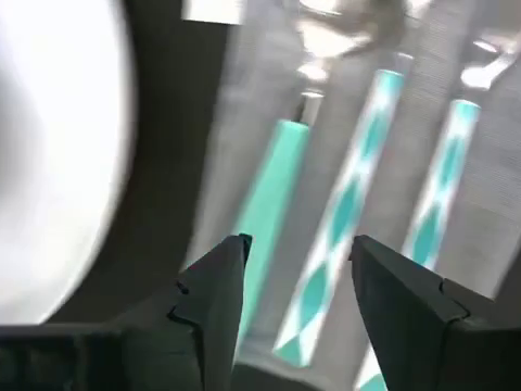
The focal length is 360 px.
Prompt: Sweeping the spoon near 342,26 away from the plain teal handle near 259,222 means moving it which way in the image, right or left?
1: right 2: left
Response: 1

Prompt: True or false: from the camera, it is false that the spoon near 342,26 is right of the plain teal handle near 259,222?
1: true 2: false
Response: 2

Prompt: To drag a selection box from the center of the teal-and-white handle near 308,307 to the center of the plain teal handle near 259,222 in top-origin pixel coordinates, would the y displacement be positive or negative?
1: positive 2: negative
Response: 2

